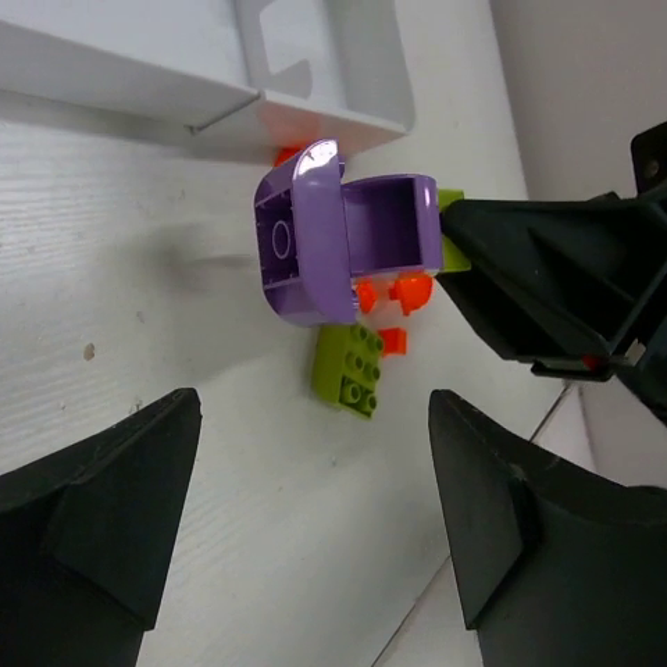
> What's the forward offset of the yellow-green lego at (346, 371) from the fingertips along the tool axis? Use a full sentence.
The approach-axis offset between the TCP and the yellow-green lego at (346, 371) is 0.078 metres.
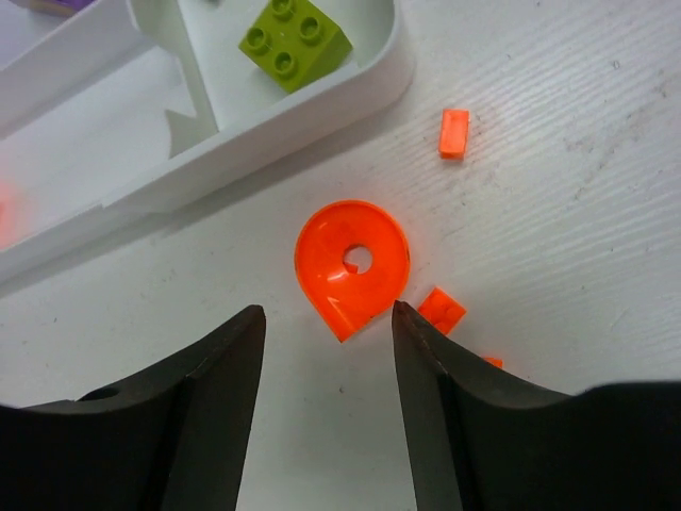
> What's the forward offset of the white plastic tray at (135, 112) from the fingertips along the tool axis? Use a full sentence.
The approach-axis offset between the TCP and the white plastic tray at (135, 112) is 0.109 metres.
